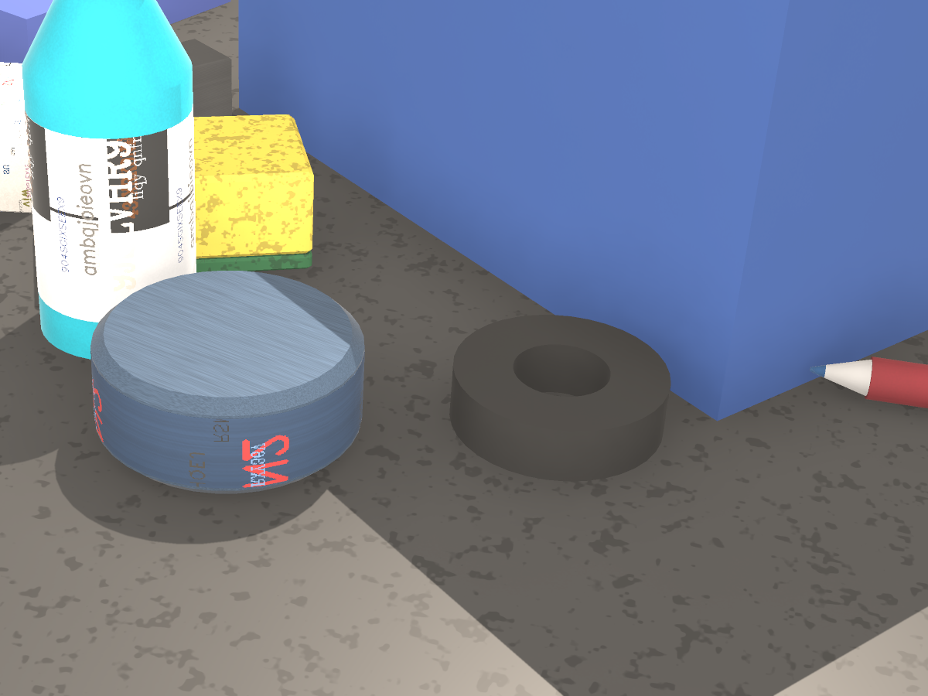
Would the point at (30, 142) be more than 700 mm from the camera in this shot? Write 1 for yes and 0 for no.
0
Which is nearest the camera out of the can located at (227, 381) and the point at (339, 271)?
The can located at (227, 381)
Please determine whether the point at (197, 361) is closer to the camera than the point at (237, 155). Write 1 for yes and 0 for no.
1
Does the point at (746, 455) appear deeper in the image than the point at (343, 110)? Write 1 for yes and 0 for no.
0
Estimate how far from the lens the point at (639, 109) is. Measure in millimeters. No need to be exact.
555 mm
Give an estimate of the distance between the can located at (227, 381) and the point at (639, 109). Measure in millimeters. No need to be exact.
163 mm
